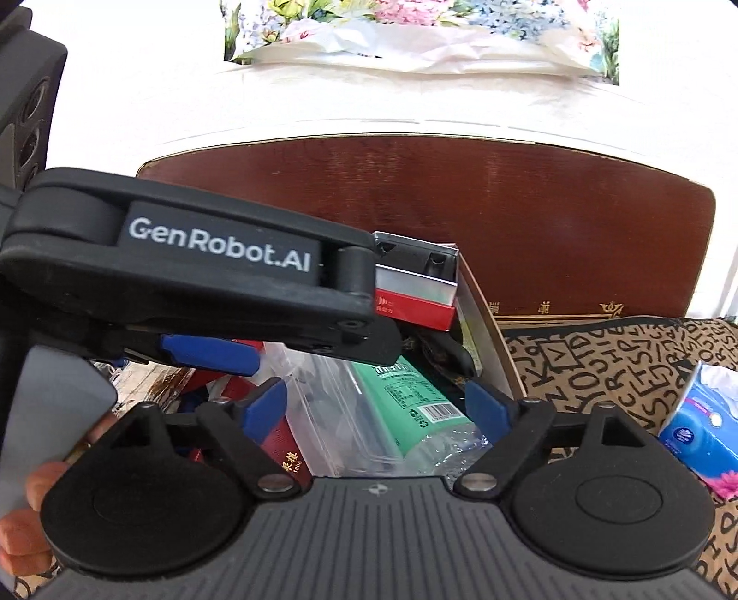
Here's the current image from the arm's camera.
Along the camera's viewing axis, the surface at (544, 343) is 15.5 inches out.
The surface at (581, 228) lies at roughly 14.7 inches from the camera.
Between the surface at (323, 317) and the surface at (375, 39), the one that lies farther from the camera is the surface at (375, 39).
A string stretched from the surface at (544, 343) to the surface at (323, 317) would measure 15.8 inches.
Between the surface at (579, 163) and the surface at (467, 377), the greater distance from the camera belongs to the surface at (579, 163).
